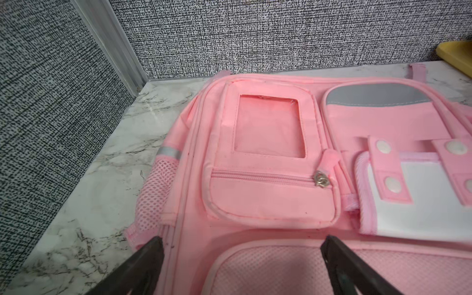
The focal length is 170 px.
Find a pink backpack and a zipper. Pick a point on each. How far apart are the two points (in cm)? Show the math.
Pink backpack: pixel (308, 158), depth ≈ 13.9 cm
Zipper: pixel (317, 180), depth ≈ 12.6 cm
Offset across the image ≈ 1.6 cm
Depth offset = 13.9 - 12.6 = 1.3 cm
Distance = √(offset across the image² + depth offset²) = √(1.6² + 1.3²) = 2.1 cm
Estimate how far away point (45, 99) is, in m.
0.24
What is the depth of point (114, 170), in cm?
24.1
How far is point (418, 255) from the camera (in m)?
0.10
